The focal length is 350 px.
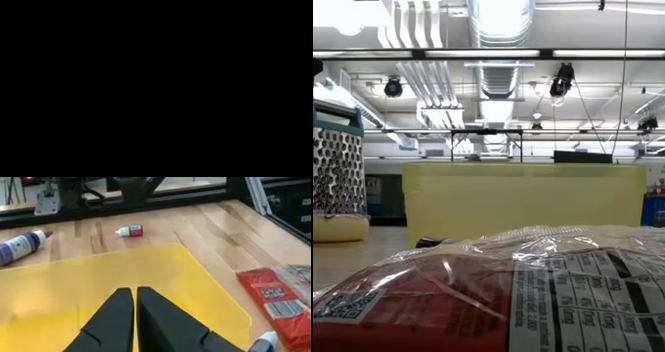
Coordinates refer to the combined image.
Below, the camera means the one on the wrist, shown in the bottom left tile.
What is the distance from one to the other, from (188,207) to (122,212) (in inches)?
5.66

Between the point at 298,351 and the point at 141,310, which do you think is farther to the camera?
the point at 298,351

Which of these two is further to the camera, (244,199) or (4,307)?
(244,199)

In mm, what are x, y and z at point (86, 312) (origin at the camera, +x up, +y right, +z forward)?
(-60, -87, 434)

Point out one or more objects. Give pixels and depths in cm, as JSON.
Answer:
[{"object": "yellow tray", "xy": [79, 295], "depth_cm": 46.9}]

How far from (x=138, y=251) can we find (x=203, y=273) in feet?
0.39

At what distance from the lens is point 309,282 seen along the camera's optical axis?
457 mm

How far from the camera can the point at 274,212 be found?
82.5 cm

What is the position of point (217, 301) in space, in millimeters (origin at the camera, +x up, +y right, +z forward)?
(-37, 61, 370)

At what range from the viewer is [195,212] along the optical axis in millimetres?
737

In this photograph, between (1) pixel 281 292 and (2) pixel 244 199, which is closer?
(1) pixel 281 292

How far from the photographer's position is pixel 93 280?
482mm

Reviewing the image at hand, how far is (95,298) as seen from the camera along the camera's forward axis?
1.543 ft

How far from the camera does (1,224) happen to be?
0.70 metres

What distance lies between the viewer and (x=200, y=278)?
0.41m

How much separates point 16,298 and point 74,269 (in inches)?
3.29

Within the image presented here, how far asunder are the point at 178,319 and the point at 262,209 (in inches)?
26.63

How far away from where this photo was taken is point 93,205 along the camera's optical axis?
745mm
